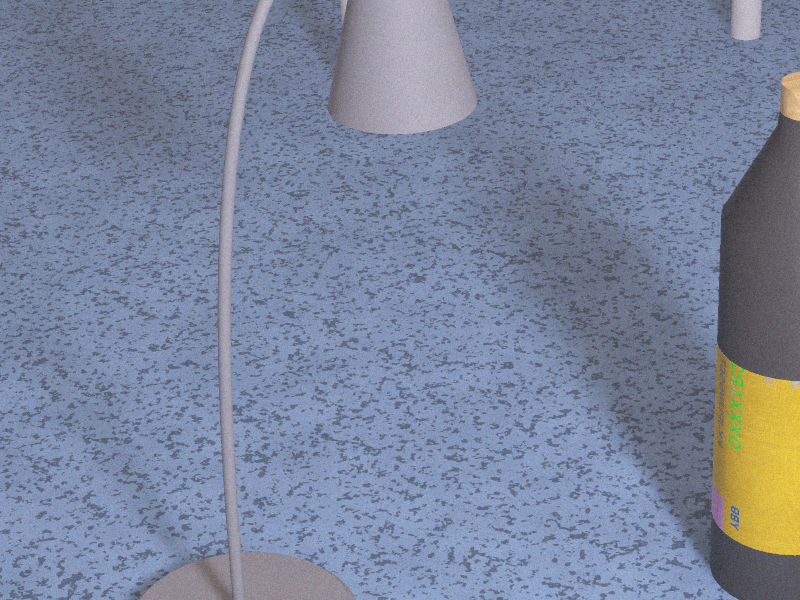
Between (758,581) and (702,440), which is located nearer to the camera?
(758,581)

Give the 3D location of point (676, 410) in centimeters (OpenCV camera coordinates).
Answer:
(18.6, 7.4, 138.5)

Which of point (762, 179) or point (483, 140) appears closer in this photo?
point (762, 179)

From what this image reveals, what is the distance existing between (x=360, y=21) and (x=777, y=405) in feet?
1.010

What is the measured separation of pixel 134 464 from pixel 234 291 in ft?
0.789

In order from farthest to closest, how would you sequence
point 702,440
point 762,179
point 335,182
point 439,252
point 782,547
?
point 335,182 > point 439,252 > point 702,440 > point 782,547 > point 762,179

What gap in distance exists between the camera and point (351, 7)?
1.101 m

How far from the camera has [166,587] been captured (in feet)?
3.958

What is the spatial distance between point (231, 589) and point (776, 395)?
1.098 feet

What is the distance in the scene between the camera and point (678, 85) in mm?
1871

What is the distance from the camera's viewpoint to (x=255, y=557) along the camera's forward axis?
1229mm

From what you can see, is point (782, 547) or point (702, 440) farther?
point (702, 440)

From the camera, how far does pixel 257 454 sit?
1.361 meters

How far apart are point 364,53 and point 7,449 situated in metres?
0.439

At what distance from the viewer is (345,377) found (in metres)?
1.443

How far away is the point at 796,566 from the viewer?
1.173m

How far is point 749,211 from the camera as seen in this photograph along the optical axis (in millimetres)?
1094

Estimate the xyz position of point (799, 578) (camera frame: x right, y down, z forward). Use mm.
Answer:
(228, 159, 1177)

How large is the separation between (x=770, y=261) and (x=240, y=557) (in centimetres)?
33.7

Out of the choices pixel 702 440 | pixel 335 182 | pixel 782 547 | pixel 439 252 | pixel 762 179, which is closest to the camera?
pixel 762 179

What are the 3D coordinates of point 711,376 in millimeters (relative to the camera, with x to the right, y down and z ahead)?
(215, 53, 1422)

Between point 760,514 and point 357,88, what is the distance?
33.1 cm

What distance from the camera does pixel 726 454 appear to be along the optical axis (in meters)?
1.166
